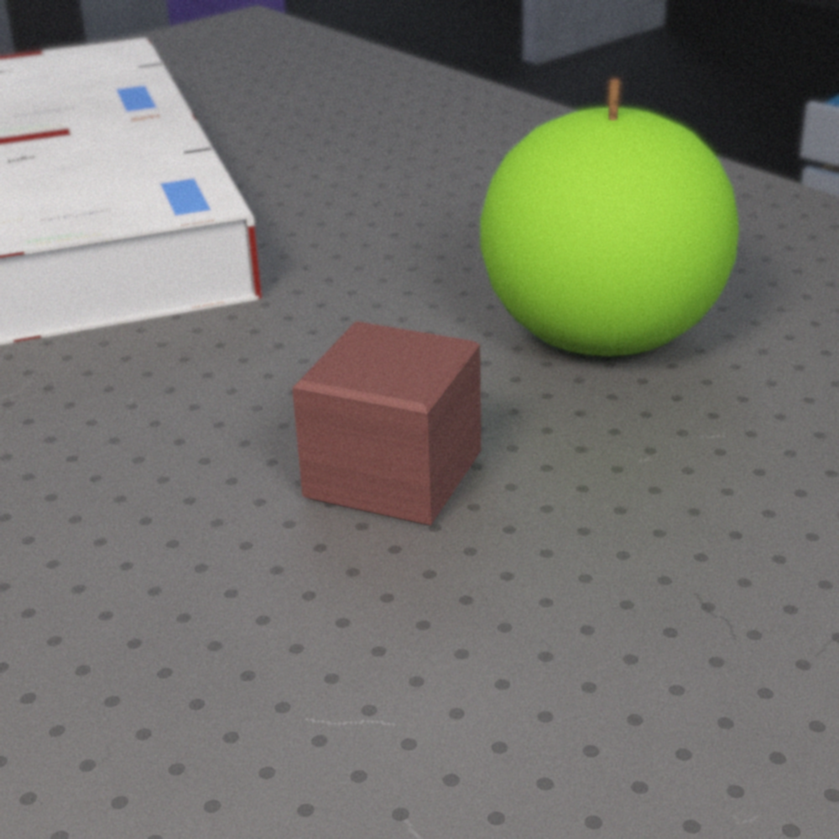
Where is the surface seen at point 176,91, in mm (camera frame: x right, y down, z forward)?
(-88, -119, 495)

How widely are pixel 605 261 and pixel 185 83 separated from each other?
1.019ft

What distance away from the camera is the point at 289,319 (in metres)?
0.401

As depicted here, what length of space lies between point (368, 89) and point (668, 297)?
0.269 m

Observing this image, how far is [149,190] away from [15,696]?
0.633ft

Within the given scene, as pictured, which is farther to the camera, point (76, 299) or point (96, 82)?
point (96, 82)

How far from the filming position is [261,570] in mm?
300

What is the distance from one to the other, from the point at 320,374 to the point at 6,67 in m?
0.287

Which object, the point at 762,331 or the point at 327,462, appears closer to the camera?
the point at 327,462

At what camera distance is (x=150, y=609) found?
29.0cm

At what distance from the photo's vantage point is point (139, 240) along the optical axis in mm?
393

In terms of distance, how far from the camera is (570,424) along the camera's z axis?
0.347 meters

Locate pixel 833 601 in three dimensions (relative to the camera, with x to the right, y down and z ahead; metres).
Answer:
(0.087, 0.038, 0.285)

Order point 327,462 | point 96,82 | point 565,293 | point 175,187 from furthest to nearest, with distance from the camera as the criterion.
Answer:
point 96,82, point 175,187, point 565,293, point 327,462

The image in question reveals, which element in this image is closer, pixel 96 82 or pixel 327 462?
pixel 327 462

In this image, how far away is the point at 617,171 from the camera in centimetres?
33.7

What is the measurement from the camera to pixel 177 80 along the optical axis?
0.594m

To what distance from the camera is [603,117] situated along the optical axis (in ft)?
1.159

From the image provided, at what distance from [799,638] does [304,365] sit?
160 mm

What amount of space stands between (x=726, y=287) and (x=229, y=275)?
0.149 m

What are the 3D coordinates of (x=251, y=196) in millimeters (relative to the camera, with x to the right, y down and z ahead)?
(-59, -78, 480)

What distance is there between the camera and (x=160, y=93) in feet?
1.619

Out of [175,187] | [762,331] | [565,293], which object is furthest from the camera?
[175,187]
